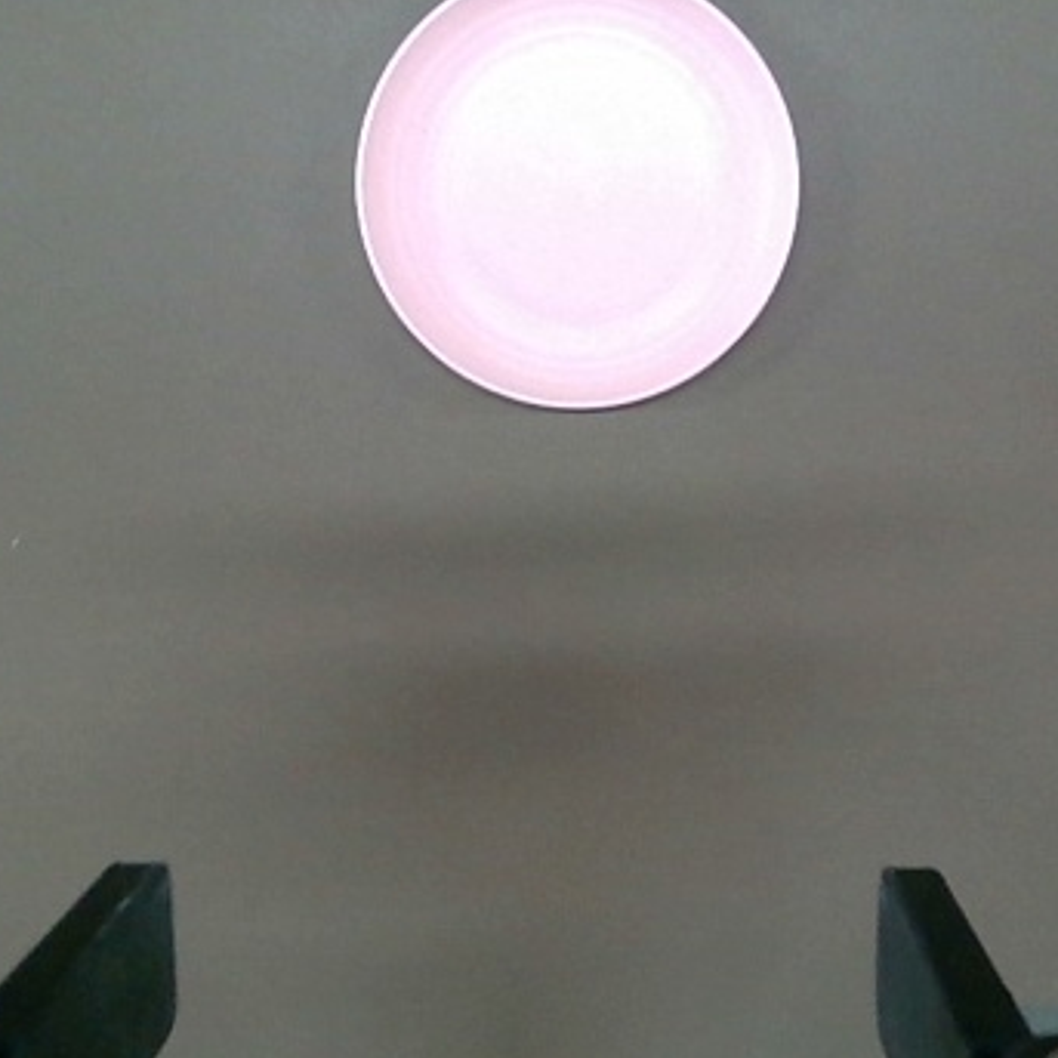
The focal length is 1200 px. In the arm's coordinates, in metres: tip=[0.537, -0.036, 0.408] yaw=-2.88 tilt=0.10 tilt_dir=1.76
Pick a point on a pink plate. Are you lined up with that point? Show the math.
Pink plate: pixel (578, 174)
Going straight down, the gripper lands at: (588, 415)
Gap right in the image ≈ -0.002 m
Gap up in the image ≈ 0.111 m
Image right, in the arm's axes = (cos(yaw), sin(yaw)) = (cos(-2.88), sin(-2.88)) = (-0.966, -0.259)
Image up, in the arm's axes = (-sin(yaw), cos(yaw)) = (0.259, -0.966)
Move = gap right · image right + gap up · image up = -0.002 · (-0.966, -0.259) + 0.111 · (0.259, -0.966) = (0.031, -0.107) m
Target = tip + move = (0.537, -0.036) + (0.031, -0.107) = (0.568, -0.143) m
Distance to move = √(0.031² + (-0.107)²) = 0.111 m
Lined up (within 0.02 m)? 0.111 ≥ 0.02, so no
